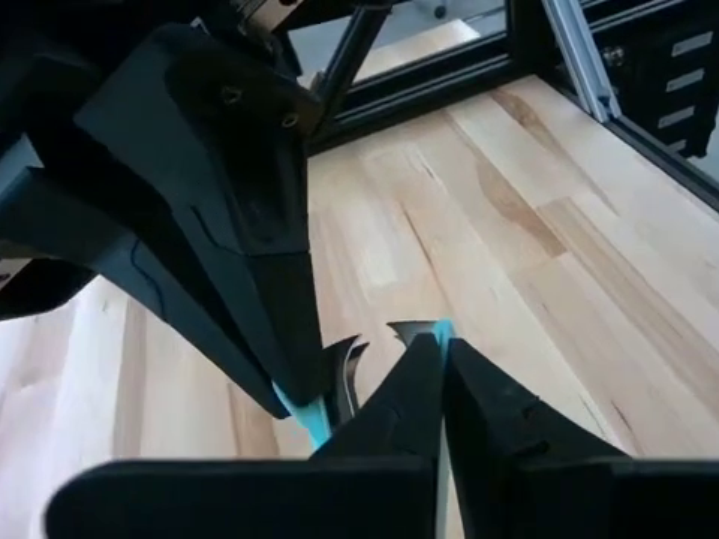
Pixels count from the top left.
> hey which is further back, the spot at (x=41, y=355) or the spot at (x=457, y=437)
It's the spot at (x=41, y=355).
> hey which is further back, the spot at (x=173, y=428) or the spot at (x=501, y=41)
It's the spot at (x=501, y=41).
> hey which is further back, the spot at (x=643, y=273) or the spot at (x=226, y=77)
It's the spot at (x=643, y=273).
> Guess how far the spot at (x=137, y=364) is from the lens. Answer in mm.
About 355mm from the camera.
> I'm wondering how far the spot at (x=226, y=77) is from the spot at (x=137, y=364). Answer in mm.
297mm or so.
> If you stretched a string from the spot at (x=457, y=437) straight to the spot at (x=41, y=355), how long would it be in mm?
I'd say 401mm.
> How long would a straight line from the spot at (x=643, y=273) to the spot at (x=501, y=41) be in mm?
roughly 291mm
